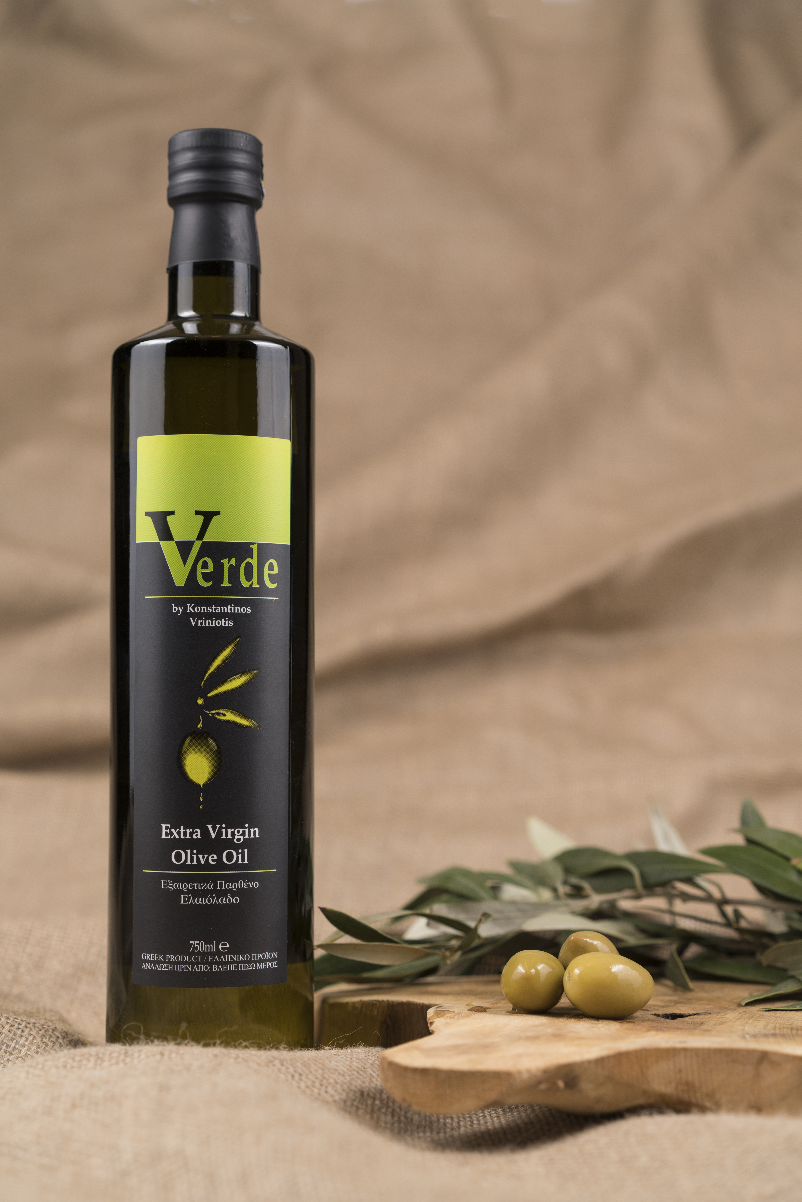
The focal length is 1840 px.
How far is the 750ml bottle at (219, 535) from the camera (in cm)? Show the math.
Edge pixels: (207, 128), (207, 1041)
True size ≈ 32.0 cm
Size in pixels = 1041 − 128 = 913 px
Depth = focal length × true size / size in pixels = 1840 × 32.0 / 913 = 64.5 cm
